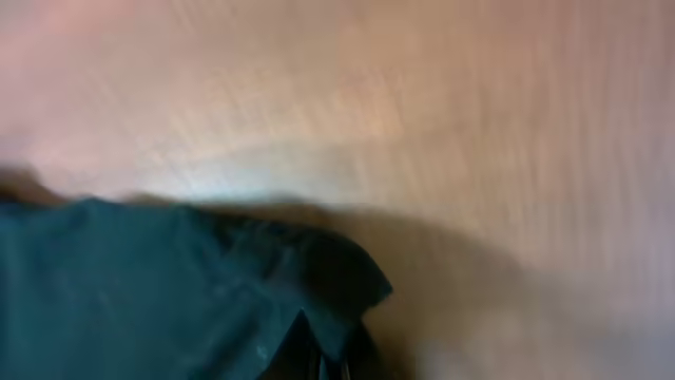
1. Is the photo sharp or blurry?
Blurry
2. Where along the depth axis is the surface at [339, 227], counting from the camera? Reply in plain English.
Roughly 12.4 centimeters from the viewpoint.
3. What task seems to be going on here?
Handling or folding a cloth
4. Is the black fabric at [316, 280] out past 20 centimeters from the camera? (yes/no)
no
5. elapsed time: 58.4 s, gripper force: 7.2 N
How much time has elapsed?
58.4 s
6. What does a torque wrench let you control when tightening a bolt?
How much torque is applied
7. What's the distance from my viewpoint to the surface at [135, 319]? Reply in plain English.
Roughly 16.8 centimeters from the viewpoint.
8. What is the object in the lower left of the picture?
A piece of dark teal cloth
